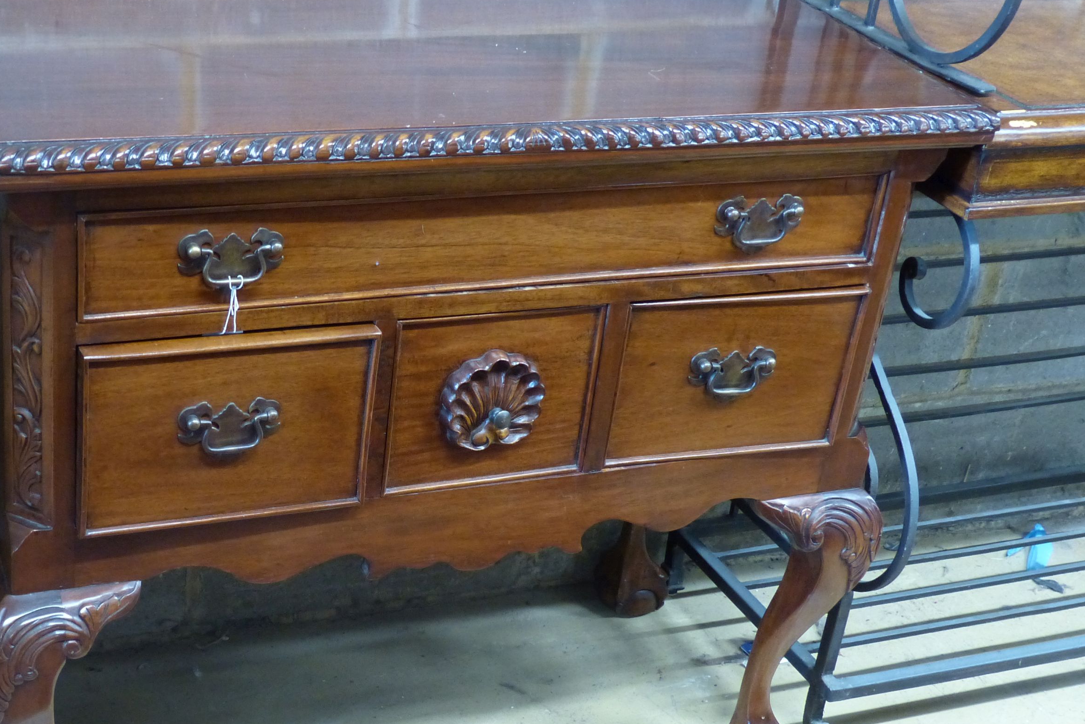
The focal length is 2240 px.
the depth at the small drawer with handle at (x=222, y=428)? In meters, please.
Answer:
1.970m
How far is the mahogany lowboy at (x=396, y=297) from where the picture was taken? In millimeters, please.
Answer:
1977mm
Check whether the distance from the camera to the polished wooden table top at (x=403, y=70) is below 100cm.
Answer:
no
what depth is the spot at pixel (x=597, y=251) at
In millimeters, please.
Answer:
2029mm
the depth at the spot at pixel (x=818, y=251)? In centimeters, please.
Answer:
210.6cm
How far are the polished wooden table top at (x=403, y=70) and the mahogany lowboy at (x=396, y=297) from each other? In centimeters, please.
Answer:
22.3cm
